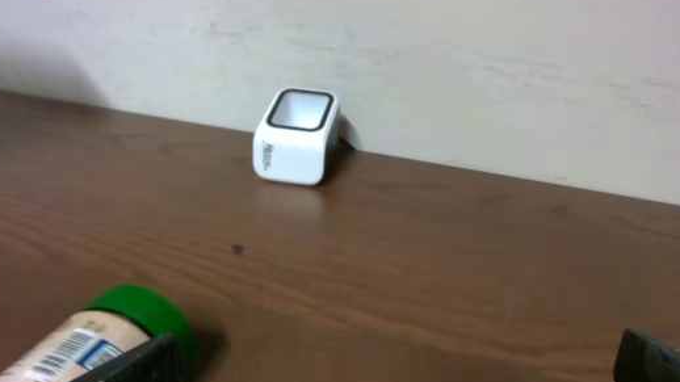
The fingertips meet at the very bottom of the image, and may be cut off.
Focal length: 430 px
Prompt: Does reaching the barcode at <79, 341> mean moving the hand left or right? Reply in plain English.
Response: Left, as far as I can tell.

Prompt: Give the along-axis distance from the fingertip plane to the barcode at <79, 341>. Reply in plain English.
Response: About 94 millimetres along the axis.

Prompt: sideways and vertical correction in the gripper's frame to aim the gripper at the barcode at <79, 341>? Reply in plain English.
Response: Shift 160 millimetres left and 75 millimetres down.

